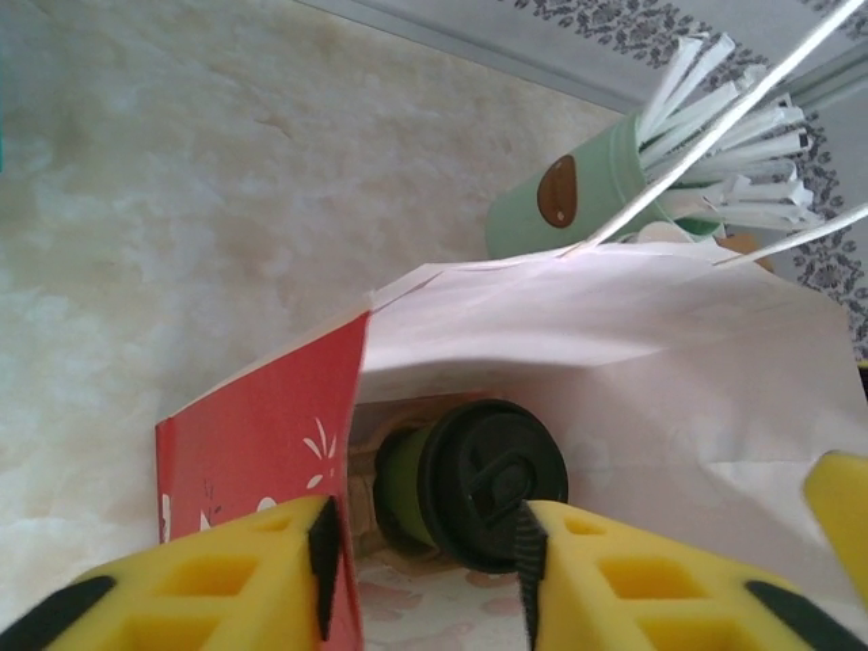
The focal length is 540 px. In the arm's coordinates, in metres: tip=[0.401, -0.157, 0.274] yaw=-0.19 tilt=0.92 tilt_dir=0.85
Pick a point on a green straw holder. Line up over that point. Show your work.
Green straw holder: pixel (597, 183)
Where the gripper would land: (176, 501)
Error right in the picture ≈ 0.218 m
Error up in the picture ≈ 0.212 m
Picture right, in the arm's axes = (cos(yaw), sin(yaw)) = (cos(-0.19), sin(-0.19)) = (0.982, -0.189)
Picture up, in the arm's axes = (-sin(yaw), cos(yaw)) = (0.189, 0.982)
Move = error right × picture right + error up × picture up = 0.218 × (0.982, -0.189) + 0.212 × (0.189, 0.982) = (0.254, 0.167) m
Goal = tip + move = (0.401, -0.157) + (0.254, 0.167) = (0.655, 0.010) m
Length of the move = √(0.254² + 0.167²) = 0.304 m
Lined up before the move (within 0.02 m)? 0.304 ≥ 0.02, so no
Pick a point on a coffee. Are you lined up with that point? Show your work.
Coffee: pixel (482, 480)
Where the gripper would land: (176, 501)
Error right in the picture ≈ 0.116 m
Error up in the picture ≈ 0.012 m
Picture right, in the arm's axes = (cos(yaw), sin(yaw)) = (cos(-0.19), sin(-0.19)) = (0.982, -0.189)
Picture up, in the arm's axes = (-sin(yaw), cos(yaw)) = (0.189, 0.982)
Move = error right × picture right + error up × picture up = 0.116 × (0.982, -0.189) + 0.012 × (0.189, 0.982) = (0.116, -0.010) m
Goal = tip + move = (0.401, -0.157) + (0.116, -0.010) = (0.517, -0.167) m
Length of the move = √(0.116² + (-0.010)²) = 0.116 m
Lined up (within 0.02 m)? 0.116 ≥ 0.02, so no
